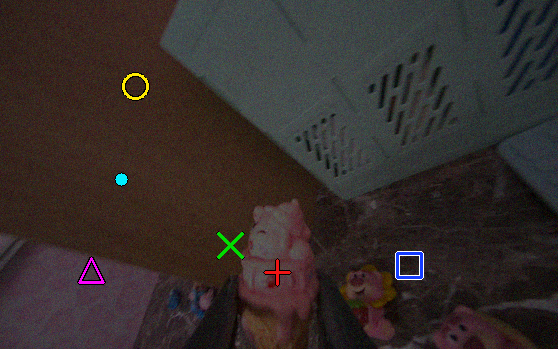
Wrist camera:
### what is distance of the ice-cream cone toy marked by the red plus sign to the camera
Approximately 77 mm.

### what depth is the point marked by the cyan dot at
164 mm, roughly.

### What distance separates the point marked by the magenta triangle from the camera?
652 mm or so.

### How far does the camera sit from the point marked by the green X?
220 mm, roughly.

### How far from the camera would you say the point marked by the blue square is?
The camera is 204 mm from the point marked by the blue square.

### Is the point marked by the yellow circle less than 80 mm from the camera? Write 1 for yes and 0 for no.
0

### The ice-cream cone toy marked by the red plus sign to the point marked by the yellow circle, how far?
It comes to 205 mm.

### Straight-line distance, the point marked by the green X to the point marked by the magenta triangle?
Somewhere around 750 mm.

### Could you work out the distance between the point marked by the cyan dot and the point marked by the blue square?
My estimate is 286 mm.

